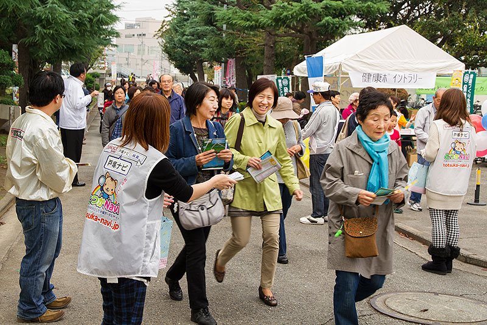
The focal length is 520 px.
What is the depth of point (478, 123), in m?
9.570
